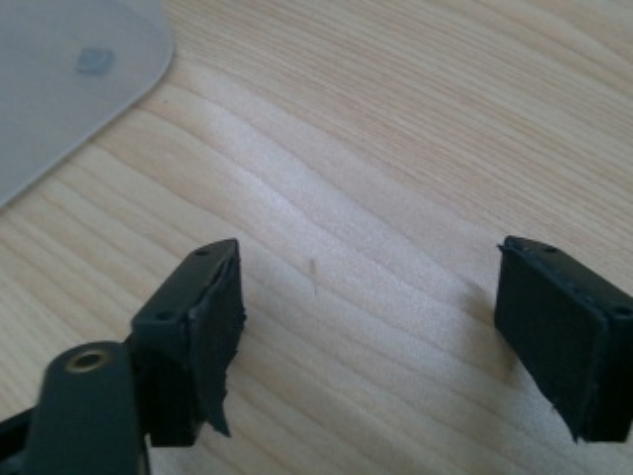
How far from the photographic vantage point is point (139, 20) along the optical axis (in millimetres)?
160

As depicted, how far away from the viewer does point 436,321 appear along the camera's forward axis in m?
0.104

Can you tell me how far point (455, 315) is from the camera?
0.105m

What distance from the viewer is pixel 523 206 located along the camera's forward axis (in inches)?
4.65

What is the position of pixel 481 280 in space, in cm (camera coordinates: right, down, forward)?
(4.2, 1.1, 10.9)

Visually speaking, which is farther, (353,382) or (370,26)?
(370,26)

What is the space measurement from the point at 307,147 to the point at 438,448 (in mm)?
87

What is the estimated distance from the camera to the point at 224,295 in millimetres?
78

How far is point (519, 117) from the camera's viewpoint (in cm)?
13.3

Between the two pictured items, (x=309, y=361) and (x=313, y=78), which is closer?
(x=309, y=361)

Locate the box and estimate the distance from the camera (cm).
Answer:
(4,97), 14.5 cm

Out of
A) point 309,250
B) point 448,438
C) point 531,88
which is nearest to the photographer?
point 448,438

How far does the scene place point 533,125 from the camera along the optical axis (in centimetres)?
13.1

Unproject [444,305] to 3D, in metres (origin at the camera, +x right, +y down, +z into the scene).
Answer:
(0.032, 0.017, 0.106)

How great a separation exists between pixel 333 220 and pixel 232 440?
5.9 centimetres

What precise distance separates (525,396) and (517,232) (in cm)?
4.3

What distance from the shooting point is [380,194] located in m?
0.122

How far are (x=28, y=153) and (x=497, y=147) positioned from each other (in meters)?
0.142
